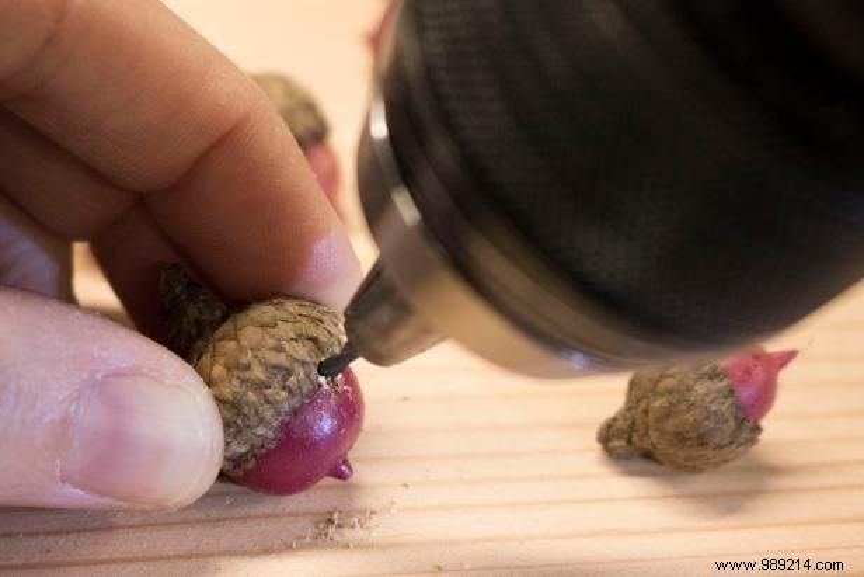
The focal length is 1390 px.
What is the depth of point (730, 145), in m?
0.086
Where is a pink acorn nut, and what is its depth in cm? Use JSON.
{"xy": [696, 410], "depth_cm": 14.0}
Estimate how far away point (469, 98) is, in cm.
9.0
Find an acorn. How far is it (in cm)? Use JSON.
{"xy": [267, 383], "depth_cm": 12.7}
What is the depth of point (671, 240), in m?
0.089
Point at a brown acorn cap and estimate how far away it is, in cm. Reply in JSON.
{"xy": [265, 371], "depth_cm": 12.7}
